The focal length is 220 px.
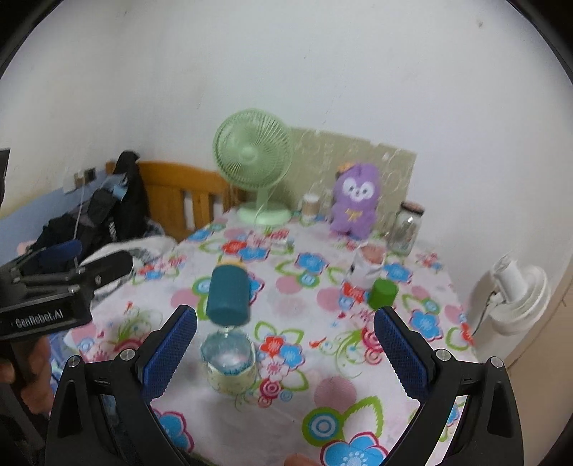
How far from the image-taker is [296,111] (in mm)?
610

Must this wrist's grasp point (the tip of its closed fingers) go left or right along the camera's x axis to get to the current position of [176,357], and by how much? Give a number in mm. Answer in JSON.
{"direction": "left", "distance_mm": 49}

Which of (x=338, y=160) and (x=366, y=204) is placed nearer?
(x=366, y=204)

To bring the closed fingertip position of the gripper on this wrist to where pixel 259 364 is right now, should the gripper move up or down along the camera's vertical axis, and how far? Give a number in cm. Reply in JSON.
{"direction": "down", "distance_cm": 12.7}

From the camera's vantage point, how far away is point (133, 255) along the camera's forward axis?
56.6cm

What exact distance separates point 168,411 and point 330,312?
302 mm

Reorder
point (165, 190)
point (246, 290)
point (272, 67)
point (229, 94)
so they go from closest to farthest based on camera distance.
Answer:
point (246, 290), point (272, 67), point (229, 94), point (165, 190)

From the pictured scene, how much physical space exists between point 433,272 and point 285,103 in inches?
26.70

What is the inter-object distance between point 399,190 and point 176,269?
666mm

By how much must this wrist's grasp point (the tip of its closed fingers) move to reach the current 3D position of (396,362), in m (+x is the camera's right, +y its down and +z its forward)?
(0.048, 0.015, -0.051)

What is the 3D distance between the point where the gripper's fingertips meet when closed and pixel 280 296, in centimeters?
27.4

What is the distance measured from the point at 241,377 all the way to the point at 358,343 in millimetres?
195

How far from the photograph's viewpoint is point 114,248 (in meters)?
0.596

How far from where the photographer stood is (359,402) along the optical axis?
0.223 metres

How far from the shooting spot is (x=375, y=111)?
21.07 inches

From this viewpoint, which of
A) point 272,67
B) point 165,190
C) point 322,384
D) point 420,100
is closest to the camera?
point 322,384

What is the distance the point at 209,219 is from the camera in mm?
872

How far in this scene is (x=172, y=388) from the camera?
0.703 ft

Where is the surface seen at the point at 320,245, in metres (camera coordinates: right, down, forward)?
(0.094, -0.002, 0.575)

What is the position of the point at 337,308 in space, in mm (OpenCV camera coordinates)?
(94, 113, 378)

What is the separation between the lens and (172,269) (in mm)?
428

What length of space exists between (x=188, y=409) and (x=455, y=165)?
2.828 ft

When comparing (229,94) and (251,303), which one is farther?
(229,94)

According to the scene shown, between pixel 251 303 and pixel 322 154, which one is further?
pixel 322 154

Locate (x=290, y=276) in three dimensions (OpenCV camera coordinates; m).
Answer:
(0.012, 0.064, 0.448)

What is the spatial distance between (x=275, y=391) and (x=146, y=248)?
2.089ft

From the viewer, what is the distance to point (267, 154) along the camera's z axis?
1.668 feet
